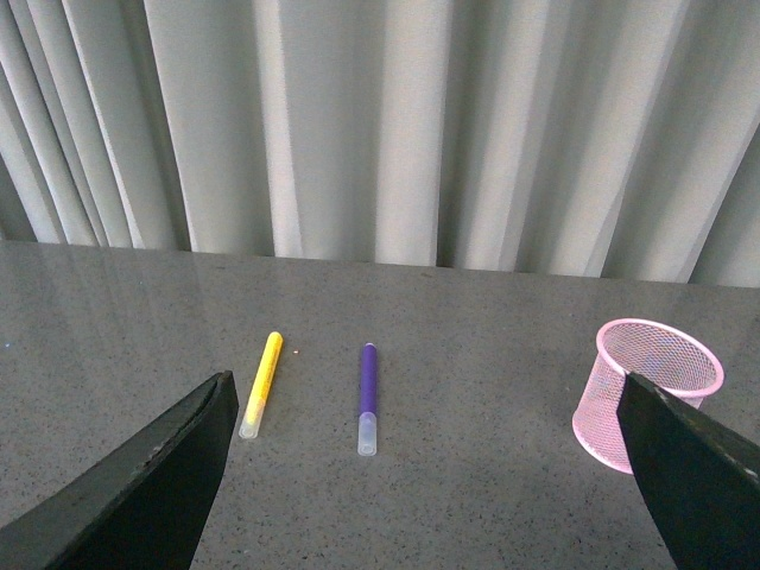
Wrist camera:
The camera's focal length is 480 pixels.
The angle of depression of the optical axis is 30 degrees.
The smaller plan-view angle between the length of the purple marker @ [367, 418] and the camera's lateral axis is 89 degrees.
